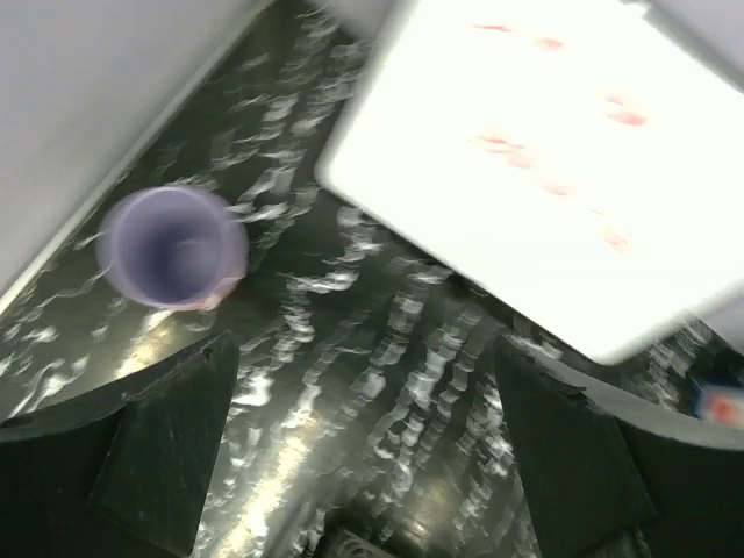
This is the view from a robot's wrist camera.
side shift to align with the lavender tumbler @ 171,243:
left: 20 centimeters
